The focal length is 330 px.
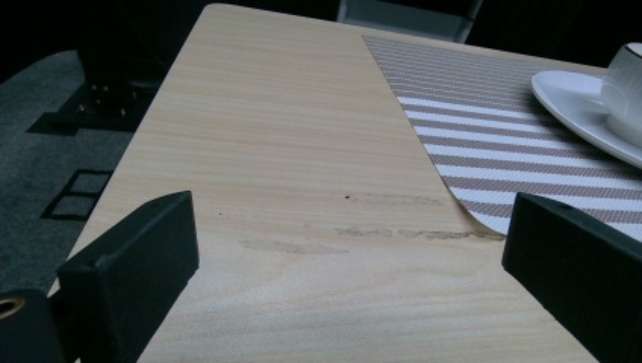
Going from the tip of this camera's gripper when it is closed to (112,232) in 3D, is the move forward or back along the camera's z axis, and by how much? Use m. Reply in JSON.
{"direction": "back", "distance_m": 0.048}

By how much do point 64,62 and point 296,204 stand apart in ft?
5.97

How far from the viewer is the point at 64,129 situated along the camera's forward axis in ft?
3.80

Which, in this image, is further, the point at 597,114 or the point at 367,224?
the point at 597,114

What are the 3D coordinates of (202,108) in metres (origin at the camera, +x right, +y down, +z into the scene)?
(-0.081, -0.050, 0.223)

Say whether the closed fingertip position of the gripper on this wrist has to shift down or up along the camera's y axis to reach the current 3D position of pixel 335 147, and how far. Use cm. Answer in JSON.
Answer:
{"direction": "up", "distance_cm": 3.0}

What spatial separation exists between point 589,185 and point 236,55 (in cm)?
29.9

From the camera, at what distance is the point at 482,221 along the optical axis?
18.4 cm

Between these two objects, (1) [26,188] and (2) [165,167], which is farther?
(1) [26,188]

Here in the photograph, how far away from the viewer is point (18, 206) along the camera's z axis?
900 millimetres

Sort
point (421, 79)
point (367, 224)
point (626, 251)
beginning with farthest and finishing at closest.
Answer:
point (421, 79) > point (367, 224) > point (626, 251)

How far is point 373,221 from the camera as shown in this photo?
173 millimetres

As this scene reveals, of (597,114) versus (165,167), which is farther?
(597,114)

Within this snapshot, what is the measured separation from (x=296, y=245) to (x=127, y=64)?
144.7 cm

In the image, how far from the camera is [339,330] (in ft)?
0.42

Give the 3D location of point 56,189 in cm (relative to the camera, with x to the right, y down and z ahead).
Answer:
(-78.0, 2.4, 96.1)

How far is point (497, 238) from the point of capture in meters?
0.18

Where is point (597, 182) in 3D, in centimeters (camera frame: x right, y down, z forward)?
(20.3, 0.0, 23.9)

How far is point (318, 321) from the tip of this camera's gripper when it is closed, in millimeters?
51

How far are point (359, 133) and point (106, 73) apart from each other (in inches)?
52.83

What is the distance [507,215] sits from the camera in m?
0.19

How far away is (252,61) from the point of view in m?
0.29

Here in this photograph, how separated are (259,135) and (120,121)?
125.0 cm

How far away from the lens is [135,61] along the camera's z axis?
51.23 inches

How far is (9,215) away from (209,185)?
1051 millimetres

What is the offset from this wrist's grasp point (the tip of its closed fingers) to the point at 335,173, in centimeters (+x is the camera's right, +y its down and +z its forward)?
(-0.1, -1.3, 8.3)

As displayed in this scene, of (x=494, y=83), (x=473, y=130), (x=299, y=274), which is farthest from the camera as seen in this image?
(x=494, y=83)
